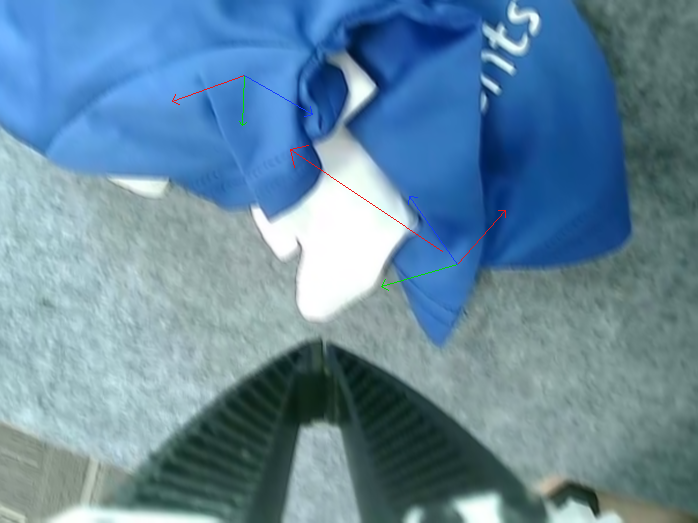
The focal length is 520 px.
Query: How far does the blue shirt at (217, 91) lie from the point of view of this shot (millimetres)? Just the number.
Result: 152
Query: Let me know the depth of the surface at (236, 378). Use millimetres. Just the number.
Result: 269
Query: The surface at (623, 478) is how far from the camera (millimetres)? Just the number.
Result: 240
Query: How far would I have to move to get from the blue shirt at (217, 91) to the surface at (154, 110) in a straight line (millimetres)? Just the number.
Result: 25
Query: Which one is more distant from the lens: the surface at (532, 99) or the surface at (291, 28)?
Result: surface at (532, 99)
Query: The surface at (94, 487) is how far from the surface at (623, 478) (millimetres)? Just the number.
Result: 1187
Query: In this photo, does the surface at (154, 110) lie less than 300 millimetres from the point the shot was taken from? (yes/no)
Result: Yes.
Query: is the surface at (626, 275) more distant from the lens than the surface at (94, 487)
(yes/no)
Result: No.
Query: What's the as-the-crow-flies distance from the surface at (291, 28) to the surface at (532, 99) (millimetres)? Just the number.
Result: 93
